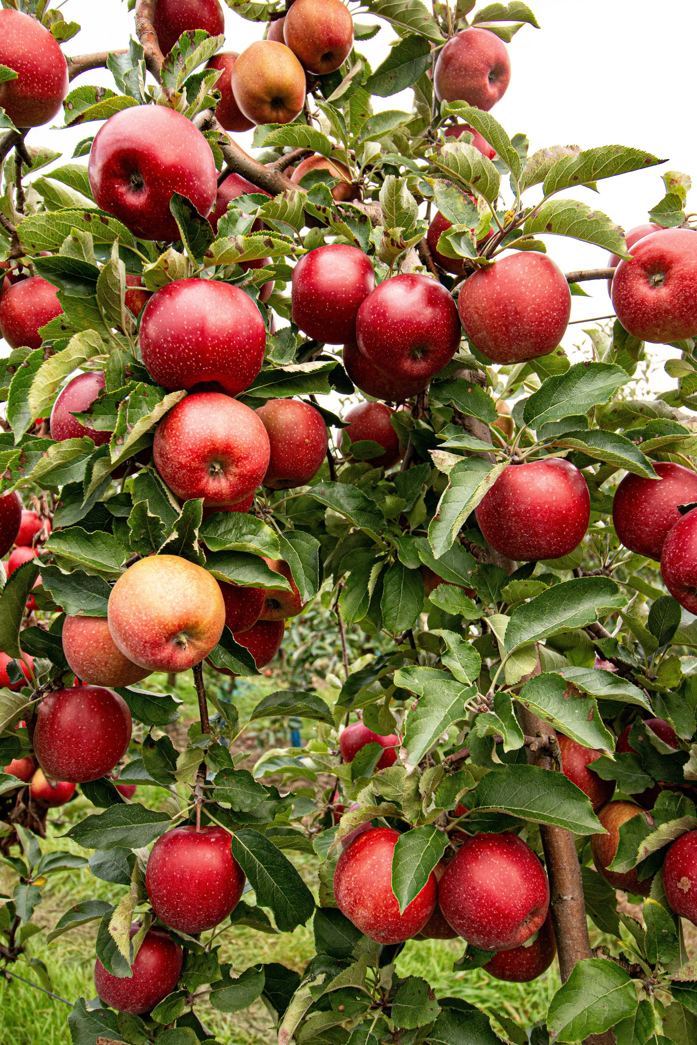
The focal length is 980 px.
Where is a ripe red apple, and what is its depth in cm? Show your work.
Pixel: (150, 169)
Edge pixels: (122, 110), (180, 237)
Size in the image = √((180 − 122)² + (237 − 110)²) = 140 px
Real size ≈ 8.5 cm
Distance from the camera = focal length × real size / size in the image = 980 × 8.5 / 140 = 59.5 cm
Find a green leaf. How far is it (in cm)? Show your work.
Pixel: (536, 799)
Edge pixels: (479, 783), (599, 820)
Size in the image = √((599 − 479)² + (820 − 783)²) = 126 px
Real size ≈ 7.7 cm
Distance from the camera = focal length × real size / size in the image = 980 × 7.7 / 126 = 59.9 cm
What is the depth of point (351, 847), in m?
0.663
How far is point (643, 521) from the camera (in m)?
0.670
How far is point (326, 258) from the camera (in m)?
0.704
